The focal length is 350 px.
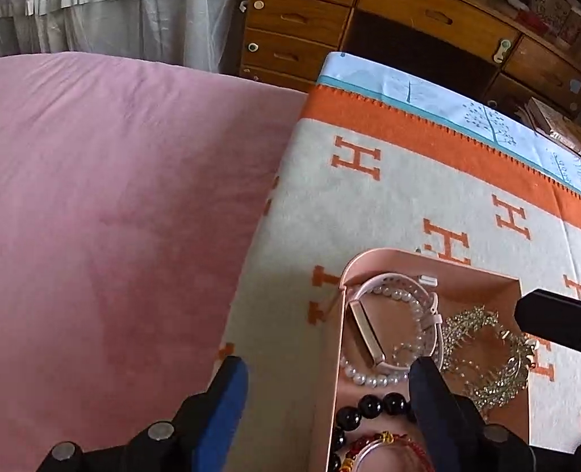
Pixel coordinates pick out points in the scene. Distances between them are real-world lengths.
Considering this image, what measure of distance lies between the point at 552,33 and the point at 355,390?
1441mm

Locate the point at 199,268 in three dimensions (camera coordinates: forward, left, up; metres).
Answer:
(0.377, 0.102, -0.035)

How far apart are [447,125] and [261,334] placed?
0.334 meters

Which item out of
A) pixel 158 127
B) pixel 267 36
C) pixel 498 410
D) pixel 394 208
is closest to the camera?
pixel 498 410

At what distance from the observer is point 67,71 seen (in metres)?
0.574

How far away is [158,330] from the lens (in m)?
0.331

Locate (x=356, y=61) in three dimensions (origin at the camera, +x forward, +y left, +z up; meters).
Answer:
(0.444, -0.086, 0.249)

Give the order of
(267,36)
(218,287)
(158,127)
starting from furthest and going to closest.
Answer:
(267,36)
(158,127)
(218,287)

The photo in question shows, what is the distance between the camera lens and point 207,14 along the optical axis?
3.180ft

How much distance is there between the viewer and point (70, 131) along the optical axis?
0.474 meters

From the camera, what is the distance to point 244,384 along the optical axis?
0.110 m

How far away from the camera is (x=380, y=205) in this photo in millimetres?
289

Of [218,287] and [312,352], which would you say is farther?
[218,287]

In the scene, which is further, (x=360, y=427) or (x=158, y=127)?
(x=158, y=127)

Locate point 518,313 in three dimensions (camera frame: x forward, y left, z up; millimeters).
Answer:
(126, -99, -32)

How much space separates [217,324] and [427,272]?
0.723ft

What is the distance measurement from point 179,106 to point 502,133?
1.603 feet

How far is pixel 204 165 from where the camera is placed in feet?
1.512

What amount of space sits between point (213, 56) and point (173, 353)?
1.148m

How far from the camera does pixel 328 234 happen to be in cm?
26.3

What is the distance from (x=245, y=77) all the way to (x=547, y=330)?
129.7 centimetres

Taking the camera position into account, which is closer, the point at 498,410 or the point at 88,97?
the point at 498,410

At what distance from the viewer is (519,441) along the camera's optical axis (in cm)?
5.8
